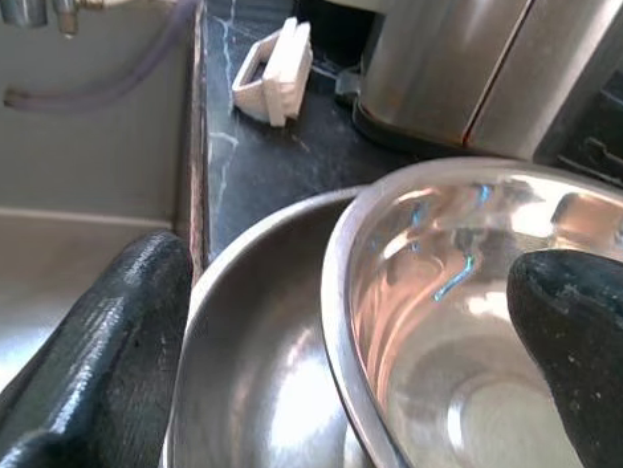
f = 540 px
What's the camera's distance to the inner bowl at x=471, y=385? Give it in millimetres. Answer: 162
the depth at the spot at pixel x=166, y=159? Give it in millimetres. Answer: 473
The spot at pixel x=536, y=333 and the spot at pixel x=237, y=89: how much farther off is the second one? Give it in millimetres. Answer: 173
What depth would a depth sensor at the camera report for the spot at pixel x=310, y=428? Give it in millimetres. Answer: 137
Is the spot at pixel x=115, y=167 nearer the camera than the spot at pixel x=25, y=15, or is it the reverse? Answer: spot at pixel x=25, y=15
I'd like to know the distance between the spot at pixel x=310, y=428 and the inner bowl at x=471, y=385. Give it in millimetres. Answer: 55
